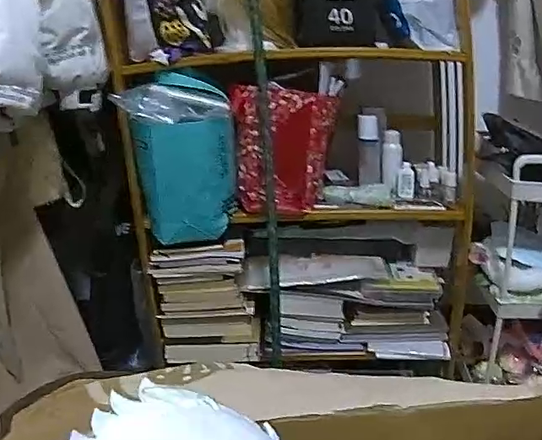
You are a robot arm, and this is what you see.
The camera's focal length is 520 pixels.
**Question:** Is pixel (468, 354) more distant from the camera than 510 mm?
**Answer:** yep

**Question:** Can you measure pixel (42, 215) to pixel (468, 354) (mm)?
**Answer:** 1007 mm

**Question:** So how far away from us is pixel (409, 389) in this picture (mm)?
**Answer:** 498 mm

**Question:** depth of pixel (363, 293) relative to pixel (343, 13), how much more
Measure in mm.
**Answer:** 159 mm

**Question:** need distance pixel (409, 389) to pixel (100, 192)
Measure in mm.
**Answer:** 854 mm

**Question:** Distance, pixel (483, 252) to pixel (363, 293) (mm)?
**Answer:** 279 mm

**Question:** Tell me how far into the scene pixel (100, 192) sits, measured from the camera. Measure in mm.
**Answer:** 1131 mm

**Question:** From where this photo was taken, how far away is pixel (42, 215) (mm)?
**Answer:** 1019 mm

